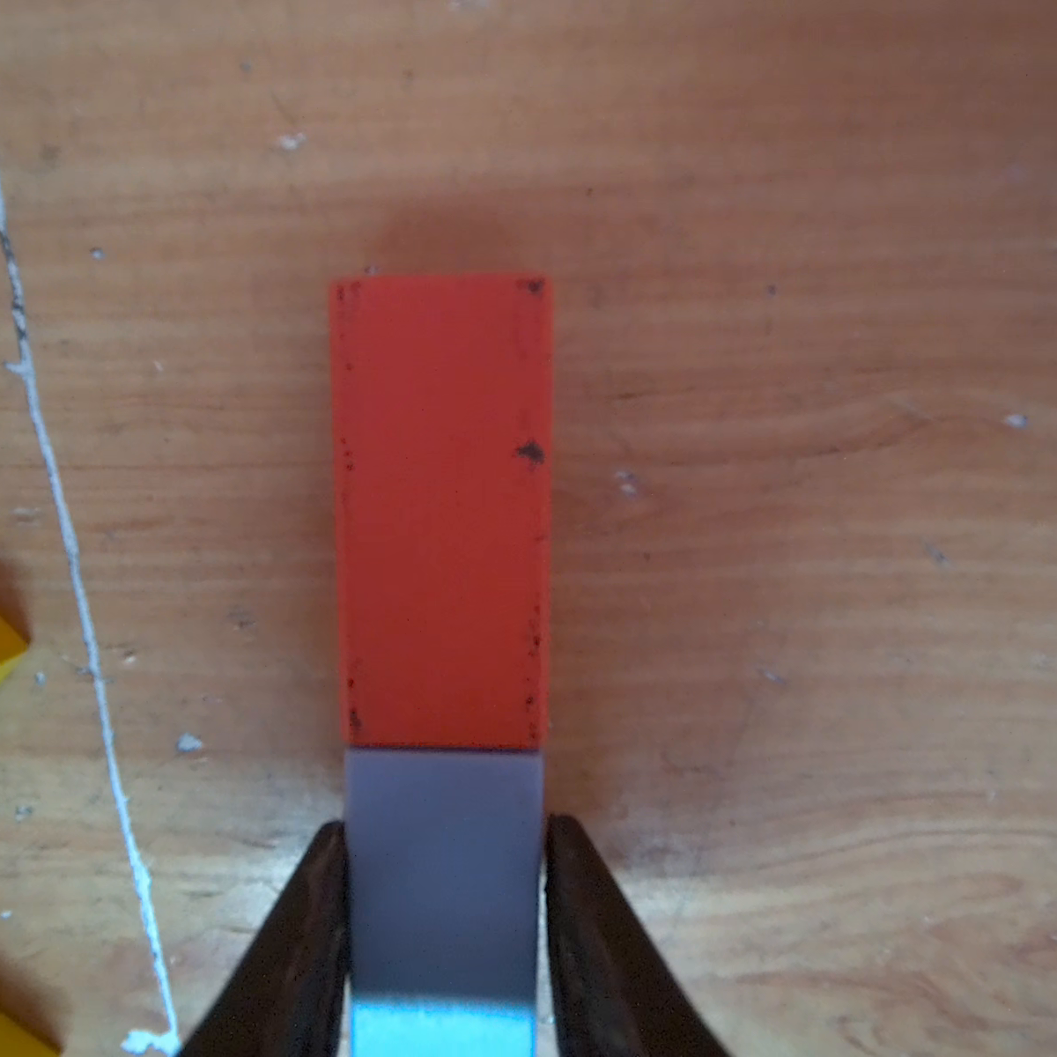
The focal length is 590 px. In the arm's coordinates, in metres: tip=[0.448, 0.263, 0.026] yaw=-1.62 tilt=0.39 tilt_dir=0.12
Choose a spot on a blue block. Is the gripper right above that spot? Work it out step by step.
Blue block: pixel (444, 914)
Going straight down, the gripper lands at: (455, 853)
Gap right in the picture: about -0.001 m
Gap up in the picture: about -0.001 m
Picture right, in the arm's axes = (cos(yaw), sin(yaw)) = (cos(-1.62), sin(-1.62)) = (-0.049, -0.999)
Picture up, in the arm's axes = (-sin(yaw), cos(yaw)) = (0.999, -0.049)
Move = gap right * picture right + gap up * picture up = -0.001 * (-0.049, -0.999) + (-0.001) * (0.999, -0.049) = (-0.001, 0.001) m
Target = tip + move = (0.448, 0.263) + (-0.001, 0.001) = (0.447, 0.264) m
Distance to move = sqrt((-0.001)^2 + 0.001^2) = 0.001 m
Lined up (within 0.02 m)? 0.001 < 0.02, so yes
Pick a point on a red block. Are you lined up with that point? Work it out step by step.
Red block: pixel (439, 513)
Going straight down, the gripper lands at: (455, 853)
Gap right in the picture: about -0.002 m
Gap up in the picture: about 0.052 m
Picture right, in the arm's axes = (cos(yaw), sin(yaw)) = (cos(-1.62), sin(-1.62)) = (-0.049, -0.999)
Picture up, in the arm's axes = (-sin(yaw), cos(yaw)) = (0.999, -0.049)
Move = gap right * picture right + gap up * picture up = -0.002 * (-0.049, -0.999) + 0.052 * (0.999, -0.049) = (0.052, -0.001) m
Target = tip + move = (0.448, 0.263) + (0.052, -0.001) = (0.500, 0.262) m
Distance to move = sqrt(0.052^2 + (-0.001)^2) = 0.052 m
Lined up (within 0.02 m)? 0.052 >= 0.02, so no
